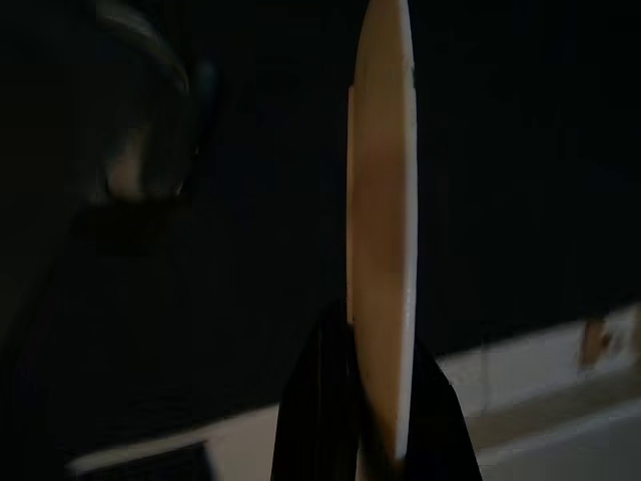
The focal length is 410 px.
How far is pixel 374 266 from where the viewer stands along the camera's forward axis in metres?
0.07

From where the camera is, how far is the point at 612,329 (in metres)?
0.83

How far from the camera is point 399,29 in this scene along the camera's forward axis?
70mm

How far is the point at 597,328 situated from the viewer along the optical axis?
32.23 inches

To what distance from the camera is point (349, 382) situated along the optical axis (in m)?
0.07

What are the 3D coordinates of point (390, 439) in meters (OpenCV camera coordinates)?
(0.011, 0.033, 0.065)

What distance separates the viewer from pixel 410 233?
62mm

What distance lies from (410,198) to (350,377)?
0.114 ft

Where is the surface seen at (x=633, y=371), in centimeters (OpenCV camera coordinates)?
(63.1, 27.4, 81.3)

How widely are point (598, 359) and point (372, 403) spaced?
98.5 cm

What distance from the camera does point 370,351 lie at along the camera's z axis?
74mm

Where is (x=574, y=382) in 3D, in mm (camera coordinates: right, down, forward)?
(514, 298, 816)

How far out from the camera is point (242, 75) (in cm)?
54.0

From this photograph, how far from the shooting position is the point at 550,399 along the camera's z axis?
796 mm

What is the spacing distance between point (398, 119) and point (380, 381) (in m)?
0.04
